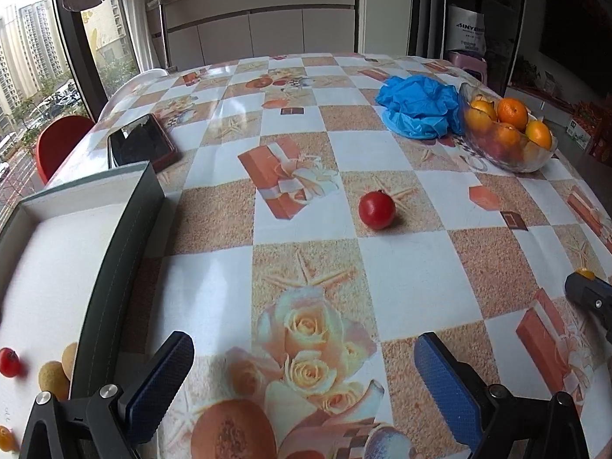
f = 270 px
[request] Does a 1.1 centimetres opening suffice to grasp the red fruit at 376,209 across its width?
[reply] no
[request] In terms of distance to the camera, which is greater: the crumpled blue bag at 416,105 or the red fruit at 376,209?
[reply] the crumpled blue bag
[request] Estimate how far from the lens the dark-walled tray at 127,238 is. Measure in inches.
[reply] 5.5 inches
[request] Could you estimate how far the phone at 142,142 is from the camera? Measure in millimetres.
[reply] 242 millimetres
